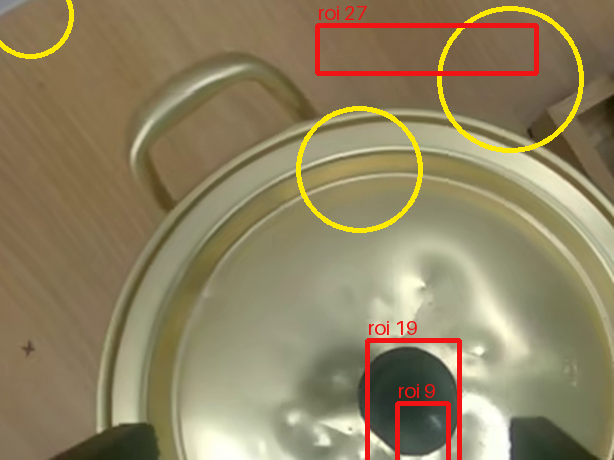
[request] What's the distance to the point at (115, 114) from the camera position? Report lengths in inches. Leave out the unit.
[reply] 11.3
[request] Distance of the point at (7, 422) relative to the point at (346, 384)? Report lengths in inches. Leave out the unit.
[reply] 5.9
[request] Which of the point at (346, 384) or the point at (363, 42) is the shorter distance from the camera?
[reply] point at (346, 384)
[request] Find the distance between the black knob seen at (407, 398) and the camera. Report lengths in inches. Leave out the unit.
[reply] 6.6
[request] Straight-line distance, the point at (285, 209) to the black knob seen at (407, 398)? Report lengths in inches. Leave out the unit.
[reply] 2.7
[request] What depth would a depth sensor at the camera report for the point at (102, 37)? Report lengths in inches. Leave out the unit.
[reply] 11.5
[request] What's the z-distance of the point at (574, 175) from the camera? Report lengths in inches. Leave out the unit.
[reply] 7.9
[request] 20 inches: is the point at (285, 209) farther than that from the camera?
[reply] no
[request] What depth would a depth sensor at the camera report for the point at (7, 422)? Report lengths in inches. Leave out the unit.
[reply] 10.7
